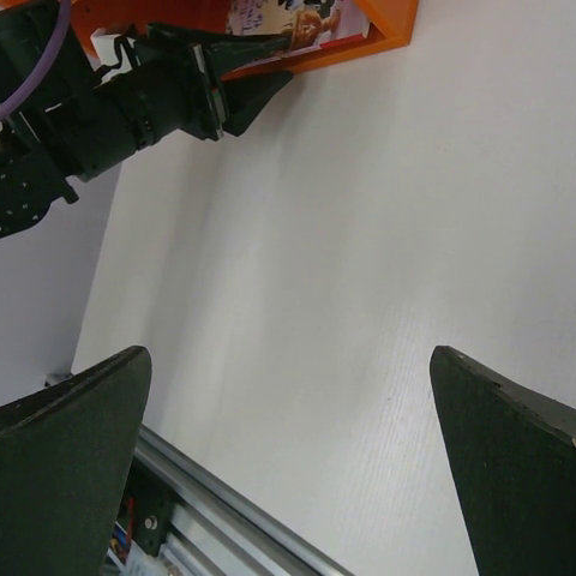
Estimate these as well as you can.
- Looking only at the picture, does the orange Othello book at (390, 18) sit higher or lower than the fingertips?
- Higher.
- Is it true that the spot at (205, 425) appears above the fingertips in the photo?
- No.
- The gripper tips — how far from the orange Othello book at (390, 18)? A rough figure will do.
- ~32 centimeters.
